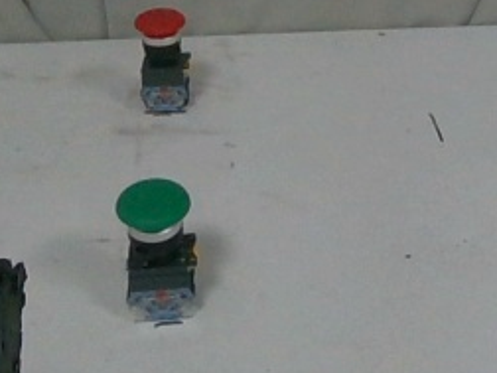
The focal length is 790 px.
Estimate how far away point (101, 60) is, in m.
0.689
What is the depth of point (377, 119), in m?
0.604
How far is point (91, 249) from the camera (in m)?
0.488
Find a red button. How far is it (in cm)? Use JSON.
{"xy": [160, 22], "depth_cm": 58.7}
